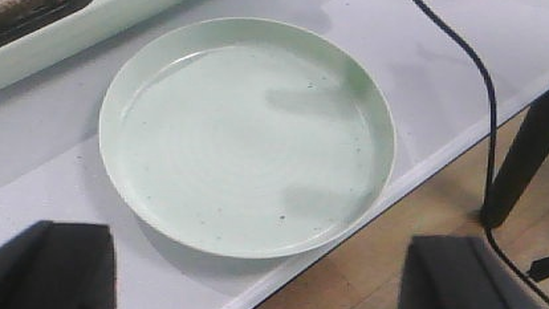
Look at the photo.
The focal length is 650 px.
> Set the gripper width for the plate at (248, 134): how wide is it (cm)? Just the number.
18.3
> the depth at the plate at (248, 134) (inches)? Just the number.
16.6
